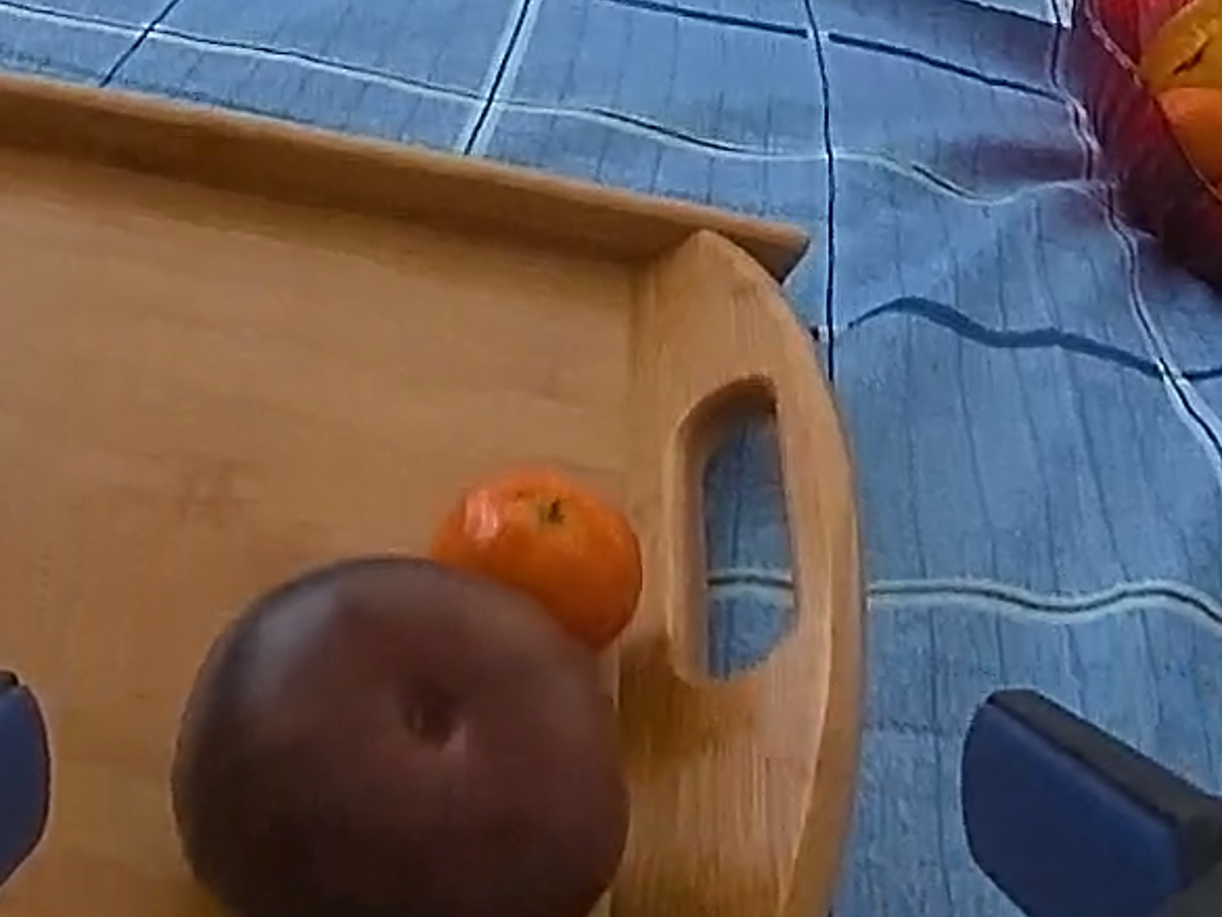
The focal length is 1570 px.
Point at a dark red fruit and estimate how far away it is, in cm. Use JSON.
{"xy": [402, 794], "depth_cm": 19.3}
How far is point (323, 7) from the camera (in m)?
0.506
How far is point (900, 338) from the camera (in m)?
0.386
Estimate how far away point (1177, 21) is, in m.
0.527
